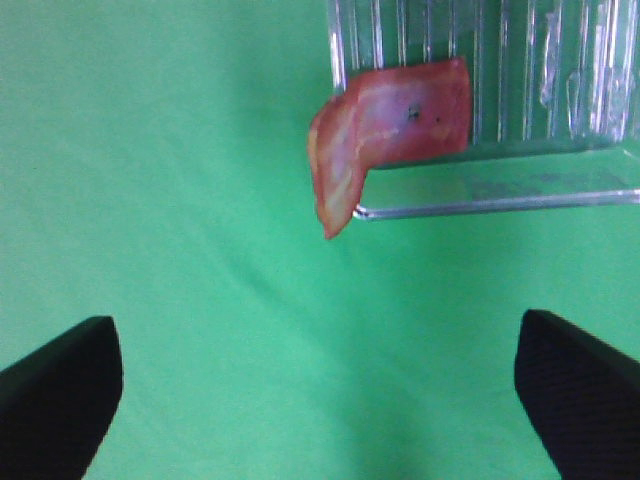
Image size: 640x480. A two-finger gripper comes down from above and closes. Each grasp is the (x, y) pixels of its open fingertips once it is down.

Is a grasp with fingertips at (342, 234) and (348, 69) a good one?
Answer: Yes

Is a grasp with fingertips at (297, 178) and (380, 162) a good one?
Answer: Yes

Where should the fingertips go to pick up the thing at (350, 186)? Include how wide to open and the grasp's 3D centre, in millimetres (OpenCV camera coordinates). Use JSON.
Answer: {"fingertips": [[290, 161], [381, 153]], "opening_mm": 35, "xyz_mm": [6, -23, 185]}

